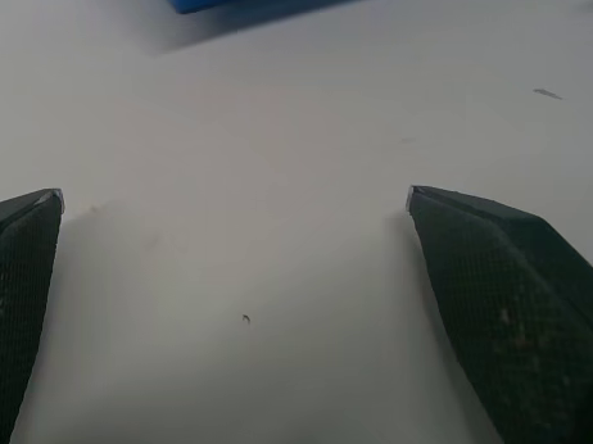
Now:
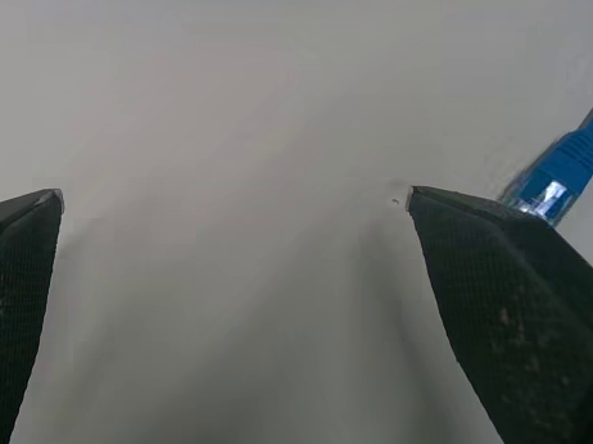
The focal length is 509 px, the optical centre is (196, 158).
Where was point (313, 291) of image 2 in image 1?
[53, 425]
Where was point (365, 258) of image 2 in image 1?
[140, 401]
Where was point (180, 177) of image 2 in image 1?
out of view
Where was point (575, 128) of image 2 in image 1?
hidden
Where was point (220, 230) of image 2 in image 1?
hidden
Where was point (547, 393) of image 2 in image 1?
on the gripper
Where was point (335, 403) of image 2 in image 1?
out of view
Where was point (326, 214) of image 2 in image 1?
[127, 326]
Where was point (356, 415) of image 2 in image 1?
out of view
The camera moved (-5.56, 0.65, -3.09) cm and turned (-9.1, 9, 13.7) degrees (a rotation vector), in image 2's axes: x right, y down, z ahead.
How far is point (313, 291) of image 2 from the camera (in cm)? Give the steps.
In image 1: (53, 425)
Lens distortion: small
Corrected for the turn = (53, 425) rotated by (9.1, -9, -13.7) degrees = (35, 373)
Parallax in x = 35 - 313 = -278 px
Pixels from centre = 35 - 196 = -161 px
Depth = (focal length · move right - pixels from centre · move ahead) / parallax = (509 · (-5.56) - (-161) · (-3.09)) / (-278) = (-2830.04 - 497.49) / (-278) = -3327.53 / (-278) = 12.0 cm
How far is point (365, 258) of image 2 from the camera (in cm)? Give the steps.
In image 1: (140, 401)
Lens distortion: small
Corrected for the turn = (140, 401) rotated by (9.1, -9, -13.7) degrees = (112, 328)
Parallax in x = 112 - 365 = -253 px
Pixels from centre = 112 - 196 = -84 px
Depth = (focal length · move right - pixels from centre · move ahead) / parallax = (509 · (-5.56) - (-84) · (-3.09)) / (-253) = (-2830.04 - 259.56) / (-253) = -3089.6 / (-253) = 12.2 cm
